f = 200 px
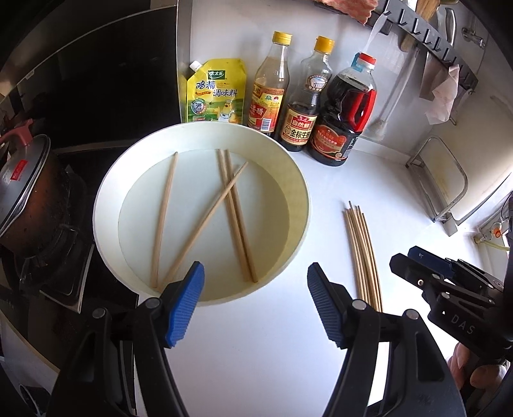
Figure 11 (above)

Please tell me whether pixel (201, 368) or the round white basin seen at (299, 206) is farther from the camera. The round white basin seen at (299, 206)
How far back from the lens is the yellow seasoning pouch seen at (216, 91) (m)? 0.352 m
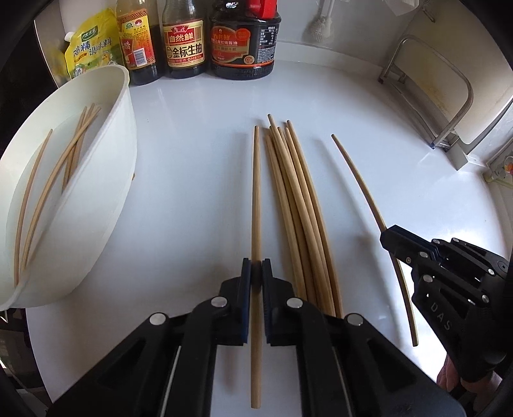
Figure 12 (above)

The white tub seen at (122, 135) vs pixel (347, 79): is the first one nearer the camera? Yes
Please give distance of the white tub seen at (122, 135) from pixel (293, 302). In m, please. 0.153 m
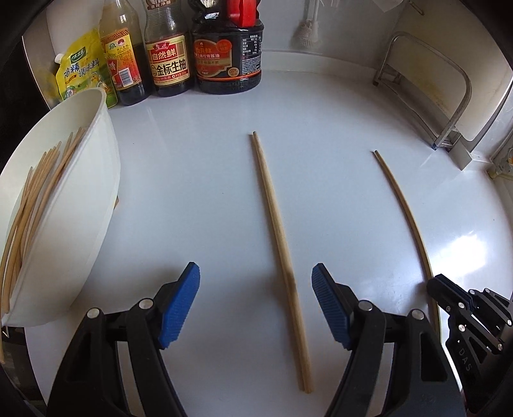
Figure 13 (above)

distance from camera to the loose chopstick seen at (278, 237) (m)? 0.147 m
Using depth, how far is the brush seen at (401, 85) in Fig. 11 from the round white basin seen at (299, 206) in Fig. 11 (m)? 0.421 m
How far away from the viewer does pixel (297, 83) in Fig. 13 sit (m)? 0.271 m
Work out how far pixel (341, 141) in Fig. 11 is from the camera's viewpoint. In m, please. 0.354 m
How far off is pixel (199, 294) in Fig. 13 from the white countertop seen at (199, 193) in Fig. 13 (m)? 0.084 m
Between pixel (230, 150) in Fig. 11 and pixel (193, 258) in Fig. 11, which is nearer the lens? Pixel (193, 258) in Fig. 11
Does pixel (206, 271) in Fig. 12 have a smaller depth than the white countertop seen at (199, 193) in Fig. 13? Yes
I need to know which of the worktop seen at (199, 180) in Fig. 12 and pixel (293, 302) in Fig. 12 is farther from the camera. The worktop seen at (199, 180) in Fig. 12
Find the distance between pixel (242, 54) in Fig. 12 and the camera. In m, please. 0.199 m
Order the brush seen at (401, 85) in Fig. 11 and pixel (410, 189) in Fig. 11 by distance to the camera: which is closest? The brush seen at (401, 85) in Fig. 11
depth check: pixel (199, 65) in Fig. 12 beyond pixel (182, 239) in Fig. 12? Yes
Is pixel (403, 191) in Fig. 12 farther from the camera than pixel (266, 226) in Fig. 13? Yes
